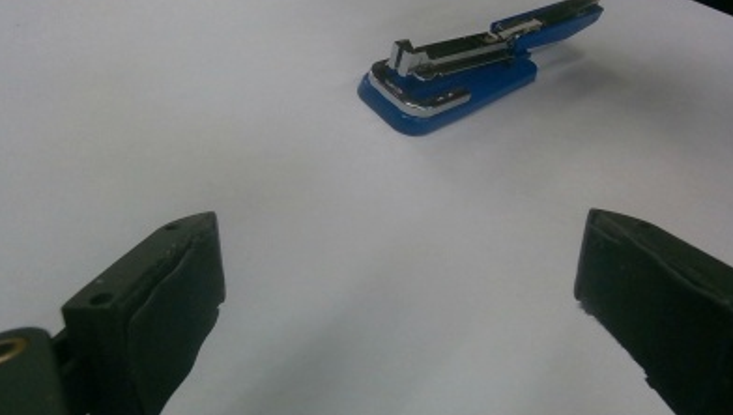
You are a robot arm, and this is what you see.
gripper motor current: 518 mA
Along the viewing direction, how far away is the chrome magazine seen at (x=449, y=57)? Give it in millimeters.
244 millimeters
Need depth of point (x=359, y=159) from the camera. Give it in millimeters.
219 millimeters
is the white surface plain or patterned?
plain, no pattern
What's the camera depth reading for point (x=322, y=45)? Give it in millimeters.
287 millimeters
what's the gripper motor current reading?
518 mA
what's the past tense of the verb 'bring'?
brought
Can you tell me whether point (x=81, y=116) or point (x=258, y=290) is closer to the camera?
Point (x=258, y=290)
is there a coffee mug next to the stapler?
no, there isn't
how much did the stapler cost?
can't tell from the photo
